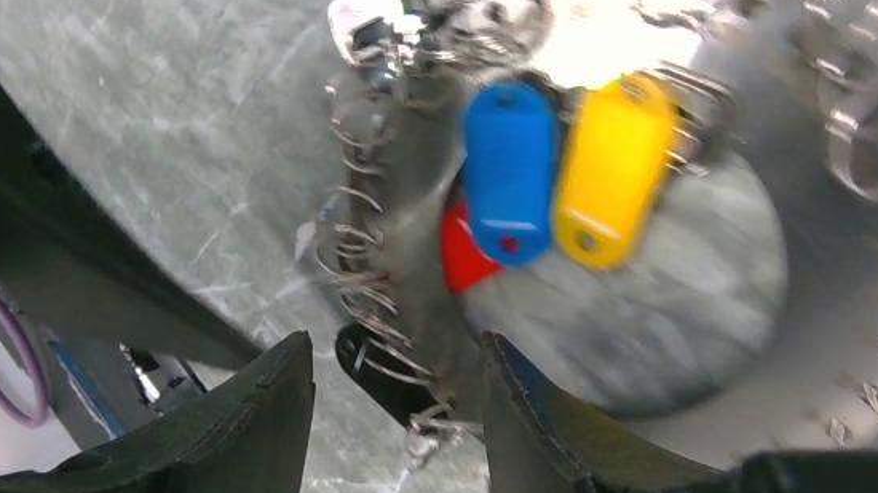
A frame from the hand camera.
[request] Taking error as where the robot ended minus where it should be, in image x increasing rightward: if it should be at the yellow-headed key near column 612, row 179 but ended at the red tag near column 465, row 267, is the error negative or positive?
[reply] negative
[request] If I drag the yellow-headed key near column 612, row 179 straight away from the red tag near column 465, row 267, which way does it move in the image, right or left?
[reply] right
